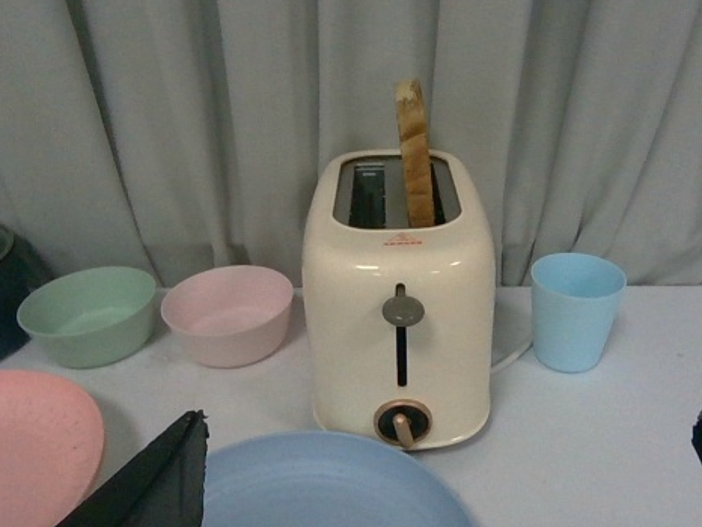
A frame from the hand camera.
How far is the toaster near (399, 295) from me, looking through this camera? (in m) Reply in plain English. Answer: The toaster near (399, 295) sits 0.350 m from the camera.
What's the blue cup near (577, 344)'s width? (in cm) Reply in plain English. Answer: The blue cup near (577, 344) has a width of 6.4 cm.
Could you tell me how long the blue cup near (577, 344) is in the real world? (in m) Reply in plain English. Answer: At its longest, the blue cup near (577, 344) measures roughly 0.101 m.
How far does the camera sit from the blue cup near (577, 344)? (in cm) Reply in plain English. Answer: The blue cup near (577, 344) is at a depth of 48.6 cm.
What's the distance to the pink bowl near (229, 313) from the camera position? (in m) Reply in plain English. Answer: The estimated depth of the pink bowl near (229, 313) from the camera is 0.584 m.
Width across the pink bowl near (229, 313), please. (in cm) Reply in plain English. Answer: The real width of the pink bowl near (229, 313) is roughly 11.1 cm.
